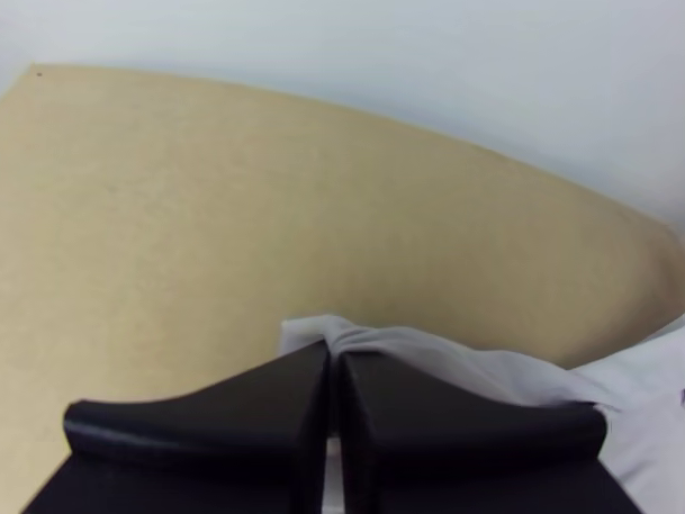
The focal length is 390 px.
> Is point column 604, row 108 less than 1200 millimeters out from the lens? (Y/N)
Y.
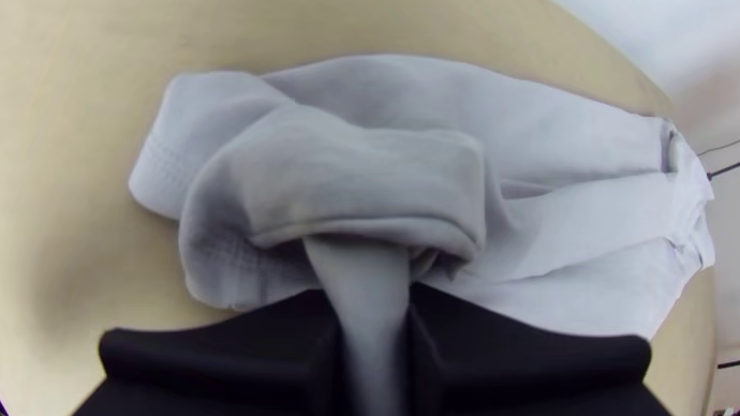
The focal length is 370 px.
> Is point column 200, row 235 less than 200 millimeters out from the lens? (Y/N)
Y.
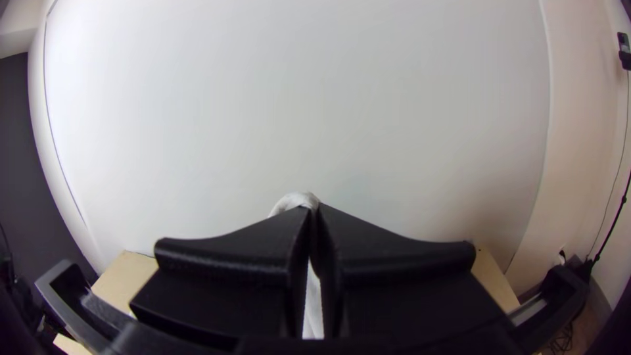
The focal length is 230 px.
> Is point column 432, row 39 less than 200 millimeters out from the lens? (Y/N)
N.
